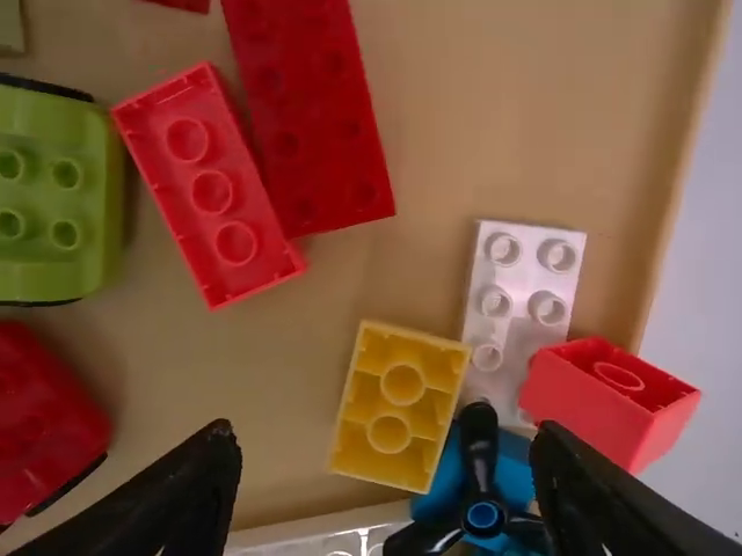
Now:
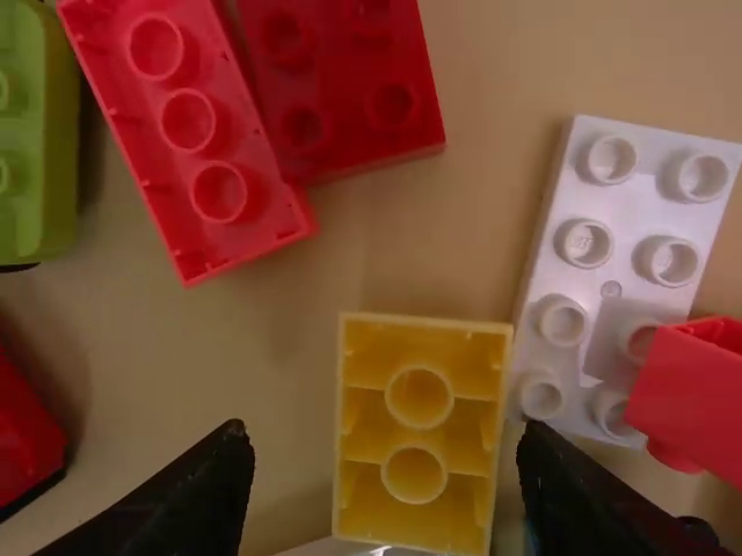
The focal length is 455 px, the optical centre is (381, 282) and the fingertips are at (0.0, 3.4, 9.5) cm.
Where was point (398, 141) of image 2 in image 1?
[366, 218]
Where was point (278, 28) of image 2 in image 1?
[284, 140]
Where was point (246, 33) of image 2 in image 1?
[262, 145]
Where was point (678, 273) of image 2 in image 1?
[554, 318]
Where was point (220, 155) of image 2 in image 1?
[236, 218]
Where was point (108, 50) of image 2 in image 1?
[151, 141]
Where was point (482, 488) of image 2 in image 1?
[431, 448]
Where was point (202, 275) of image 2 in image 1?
[223, 302]
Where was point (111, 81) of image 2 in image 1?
[154, 164]
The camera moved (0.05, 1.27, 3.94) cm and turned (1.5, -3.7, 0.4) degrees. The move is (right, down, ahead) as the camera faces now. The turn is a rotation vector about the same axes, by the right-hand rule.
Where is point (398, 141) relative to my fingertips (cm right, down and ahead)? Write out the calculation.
Match in image 1: (366, 218)
Lens distortion: small
With the camera's turn undone = (366, 218) rotated by (-1.5, 3.7, -0.4) degrees = (395, 230)
Disparity in y = 230 − 141 = 89 px
Pixels from centre = 230 − 282 = -52 px
Depth = (focal length × move down − pixels from centre × move ahead) / disparity = (455 × 1.27 − (-52) × 3.94) / 89 = (577.85 − (-204.88)) / 89 = 782.73 / 89 = 8.8 cm
Right of the camera = (x − centre x) × depth / focal length = (398 − 381) × 8.8 / 455 = 0.3 cm
Down from the camera = (y − centre y) × depth / focal length = (141 − 282) × 8.8 / 455 = -2.7 cm
Offset = (right, down, depth) − fingertips = (0.3, -2.7, 8.8) − (0.0, 3.4, 9.5) = (0.3, -6.1, -0.7) cm
Between the fingers? no
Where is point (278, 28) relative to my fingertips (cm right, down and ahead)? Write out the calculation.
Match in image 1: (284, 140)
Lens distortion: small
With the camera's turn undone = (284, 140) rotated by (-1.5, 3.7, -0.4) degrees = (314, 155)
Disparity in y = 155 − 28 = 127 px
Pixels from centre = 155 − 282 = -127 px
Depth = (focal length × move down − pixels from centre × move ahead) / disparity = (455 × 1.27 − (-127) × 3.94) / 127 = (577.85 − (-500.38)) / 127 = 1078.23 / 127 = 8.5 cm
Right of the camera = (x − centre x) × depth / focal length = (278 − 381) × 8.5 / 455 = -1.9 cm
Down from the camera = (y − centre y) × depth / focal length = (28 − 282) × 8.5 / 455 = -4.7 cm
Offset = (right, down, depth) − fingertips = (-1.9, -4.7, 8.5) − (0.0, 3.4, 9.5) = (-1.9, -8.1, -1.0) cm
Between the fingers? no
